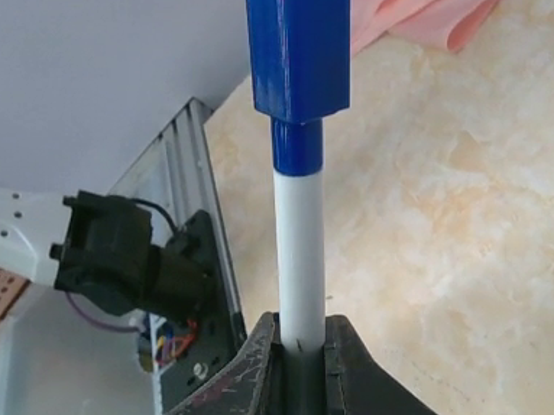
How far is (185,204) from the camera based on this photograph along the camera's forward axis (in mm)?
674

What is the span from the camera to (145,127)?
31.57 inches

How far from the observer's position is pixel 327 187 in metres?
0.501

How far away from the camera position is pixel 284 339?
0.118 m

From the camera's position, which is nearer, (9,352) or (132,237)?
(132,237)

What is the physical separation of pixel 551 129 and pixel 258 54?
0.322 m

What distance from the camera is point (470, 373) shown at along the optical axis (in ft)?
1.075

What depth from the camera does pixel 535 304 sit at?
31.6 cm

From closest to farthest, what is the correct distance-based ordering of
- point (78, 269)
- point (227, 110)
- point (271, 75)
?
point (271, 75) < point (78, 269) < point (227, 110)

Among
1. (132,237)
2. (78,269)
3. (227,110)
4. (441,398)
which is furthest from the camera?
(227,110)

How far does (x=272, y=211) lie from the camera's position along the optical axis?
547 millimetres

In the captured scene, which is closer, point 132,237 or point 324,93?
point 324,93

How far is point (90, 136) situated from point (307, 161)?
2.444 ft

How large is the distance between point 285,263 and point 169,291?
43.1cm

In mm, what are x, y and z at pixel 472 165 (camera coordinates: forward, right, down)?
(393, 138, -30)

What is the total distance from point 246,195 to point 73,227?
18.1cm

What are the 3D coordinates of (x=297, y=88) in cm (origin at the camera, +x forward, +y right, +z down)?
(9.0, 0.3, -1.8)

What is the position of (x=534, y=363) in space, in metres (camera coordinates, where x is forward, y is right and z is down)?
(0.302, 0.145, 0.088)

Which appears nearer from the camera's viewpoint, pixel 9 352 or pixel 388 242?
pixel 388 242

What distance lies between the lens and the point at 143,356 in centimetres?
59.9

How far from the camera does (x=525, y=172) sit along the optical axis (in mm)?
358

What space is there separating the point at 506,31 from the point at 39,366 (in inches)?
28.00

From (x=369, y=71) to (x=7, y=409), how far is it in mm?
673
